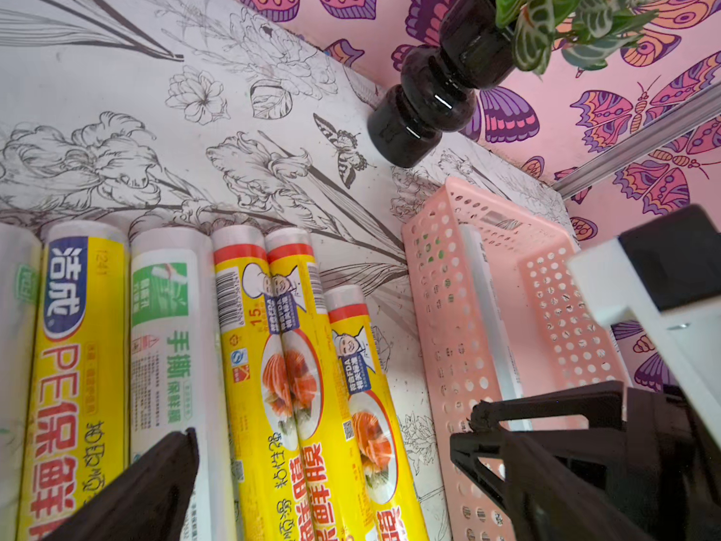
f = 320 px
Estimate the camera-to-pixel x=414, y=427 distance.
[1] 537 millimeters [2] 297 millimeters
[2] 297 millimeters
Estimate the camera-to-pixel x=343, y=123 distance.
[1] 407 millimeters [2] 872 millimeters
[1] 407 millimeters
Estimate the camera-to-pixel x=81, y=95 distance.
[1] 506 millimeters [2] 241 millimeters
[2] 241 millimeters
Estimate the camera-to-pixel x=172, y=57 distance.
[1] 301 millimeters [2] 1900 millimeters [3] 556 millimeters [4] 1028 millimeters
[1] 301 millimeters
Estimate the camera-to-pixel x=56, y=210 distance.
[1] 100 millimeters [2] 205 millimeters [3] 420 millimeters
[2] 205 millimeters
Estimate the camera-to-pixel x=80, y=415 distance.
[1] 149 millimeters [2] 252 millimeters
[1] 149 millimeters
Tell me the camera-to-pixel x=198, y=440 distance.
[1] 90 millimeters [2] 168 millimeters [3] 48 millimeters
[2] 168 millimeters
